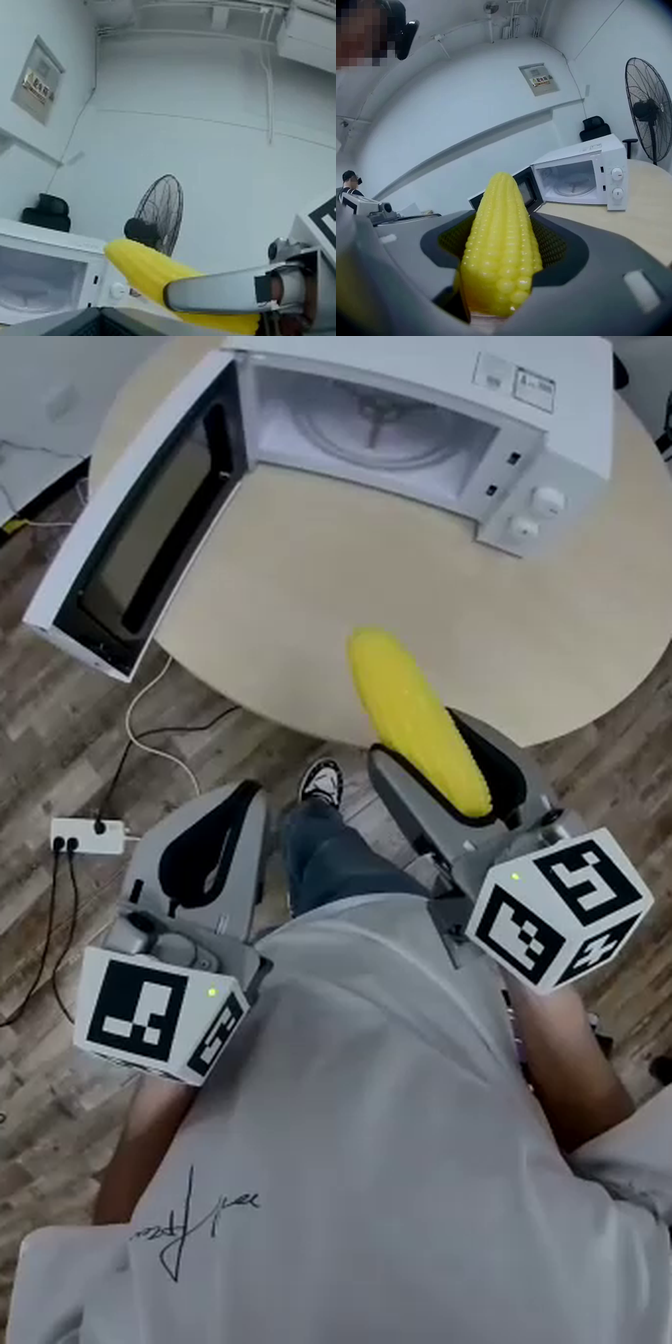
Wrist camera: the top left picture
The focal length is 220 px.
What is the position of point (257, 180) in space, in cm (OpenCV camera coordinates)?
(76.5, 9.6, 192.3)

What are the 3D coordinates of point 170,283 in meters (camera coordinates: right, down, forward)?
(0.006, 0.091, 0.163)

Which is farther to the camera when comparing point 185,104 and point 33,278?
point 185,104

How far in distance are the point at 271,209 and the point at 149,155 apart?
1.144 m

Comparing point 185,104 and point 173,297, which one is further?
point 185,104

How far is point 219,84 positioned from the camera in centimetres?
218.7

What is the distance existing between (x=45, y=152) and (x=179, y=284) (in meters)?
1.780

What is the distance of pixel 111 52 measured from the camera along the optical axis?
2.331 metres

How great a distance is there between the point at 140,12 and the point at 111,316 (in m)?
2.833

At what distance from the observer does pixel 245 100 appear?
2144 mm

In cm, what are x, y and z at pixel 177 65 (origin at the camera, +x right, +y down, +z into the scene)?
(13.8, -104.3, 225.1)

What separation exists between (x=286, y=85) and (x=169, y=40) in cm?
126.4

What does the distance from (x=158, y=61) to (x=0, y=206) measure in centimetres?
204.8

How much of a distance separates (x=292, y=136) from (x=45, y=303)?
2268 mm

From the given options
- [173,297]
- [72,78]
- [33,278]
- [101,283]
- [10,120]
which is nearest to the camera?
[173,297]

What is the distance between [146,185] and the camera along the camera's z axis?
190.2 cm

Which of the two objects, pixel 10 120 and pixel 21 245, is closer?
pixel 21 245

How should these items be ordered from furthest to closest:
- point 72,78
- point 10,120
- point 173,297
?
point 72,78
point 10,120
point 173,297

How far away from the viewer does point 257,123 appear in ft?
6.814

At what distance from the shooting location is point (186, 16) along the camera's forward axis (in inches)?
93.56

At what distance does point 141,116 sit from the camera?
2.099 m

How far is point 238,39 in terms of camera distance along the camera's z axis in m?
2.267

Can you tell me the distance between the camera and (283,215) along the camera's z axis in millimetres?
1844
